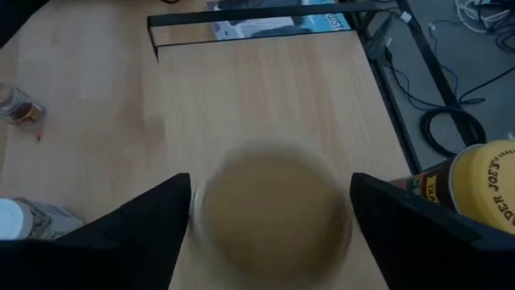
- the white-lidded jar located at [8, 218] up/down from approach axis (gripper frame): 8.5 centimeters down
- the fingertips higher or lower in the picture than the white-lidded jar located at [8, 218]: higher
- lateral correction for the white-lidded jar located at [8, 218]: left
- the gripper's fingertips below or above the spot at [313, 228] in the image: above
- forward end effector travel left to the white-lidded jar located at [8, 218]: 8.8 centimeters
